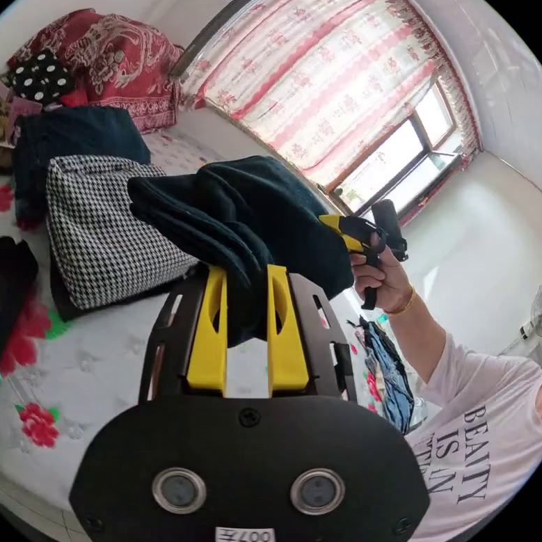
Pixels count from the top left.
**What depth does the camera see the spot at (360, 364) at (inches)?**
Around 41 in

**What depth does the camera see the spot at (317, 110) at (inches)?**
Around 51 in

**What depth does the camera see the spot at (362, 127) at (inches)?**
Around 56 in

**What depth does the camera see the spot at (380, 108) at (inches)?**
Around 50 in

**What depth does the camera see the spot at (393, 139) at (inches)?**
Around 67 in

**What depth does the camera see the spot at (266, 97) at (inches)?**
Around 47 in

